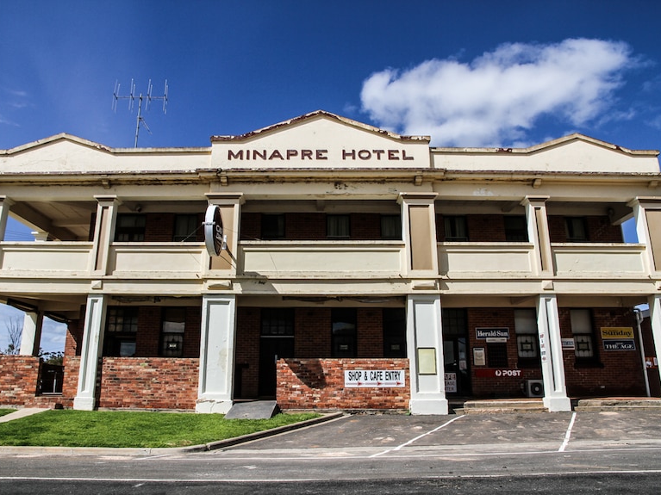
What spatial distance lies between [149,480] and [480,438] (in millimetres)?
7245

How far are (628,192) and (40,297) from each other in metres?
19.5

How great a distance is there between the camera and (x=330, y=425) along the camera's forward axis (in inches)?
533

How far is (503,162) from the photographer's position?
17.4 metres

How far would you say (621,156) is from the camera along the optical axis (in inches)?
696

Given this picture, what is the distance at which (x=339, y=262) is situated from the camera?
54.0ft

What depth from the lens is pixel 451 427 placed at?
43.3 feet

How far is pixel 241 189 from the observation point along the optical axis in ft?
55.0

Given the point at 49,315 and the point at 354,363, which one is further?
the point at 49,315

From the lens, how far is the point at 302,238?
60.9 feet

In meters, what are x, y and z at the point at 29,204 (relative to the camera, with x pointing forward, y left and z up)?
(17.90, 10.30, 1.48)

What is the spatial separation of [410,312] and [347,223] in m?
4.42

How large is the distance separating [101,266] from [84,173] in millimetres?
3071

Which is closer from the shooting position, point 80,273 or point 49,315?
point 80,273

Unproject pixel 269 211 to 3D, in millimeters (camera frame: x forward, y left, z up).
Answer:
(18342, 2127, 1256)

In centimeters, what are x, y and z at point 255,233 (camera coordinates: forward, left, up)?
(1849, 263, 48)

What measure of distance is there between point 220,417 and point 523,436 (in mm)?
7615

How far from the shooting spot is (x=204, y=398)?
49.4ft

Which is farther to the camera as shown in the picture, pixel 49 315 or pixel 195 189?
pixel 49 315

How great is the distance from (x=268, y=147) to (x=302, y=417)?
8451 millimetres

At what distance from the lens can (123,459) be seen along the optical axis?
9.61 meters
